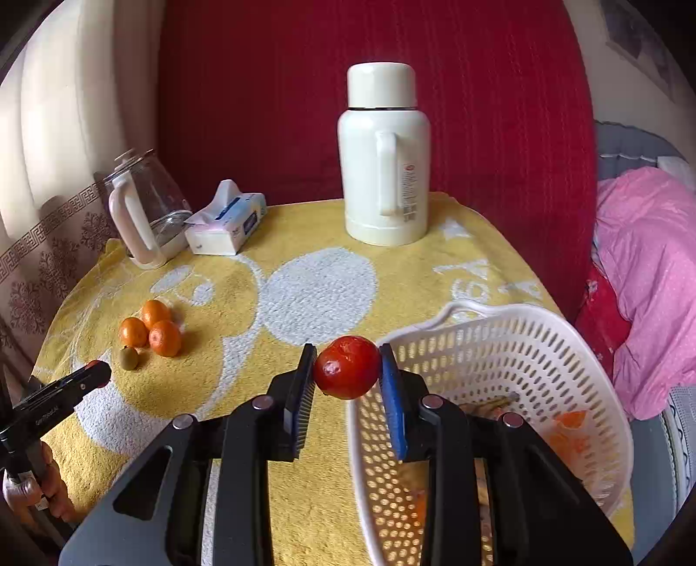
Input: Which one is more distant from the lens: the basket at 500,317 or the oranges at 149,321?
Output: The oranges
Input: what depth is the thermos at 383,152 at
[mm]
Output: Approximately 256 millimeters
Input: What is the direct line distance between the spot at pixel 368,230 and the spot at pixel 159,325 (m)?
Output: Approximately 0.288 meters
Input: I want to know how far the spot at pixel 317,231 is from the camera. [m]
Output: Approximately 0.412 meters
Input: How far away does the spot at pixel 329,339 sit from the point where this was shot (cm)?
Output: Approximately 25.0 centimeters
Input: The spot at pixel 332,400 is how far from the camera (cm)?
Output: Approximately 20.2 centimeters
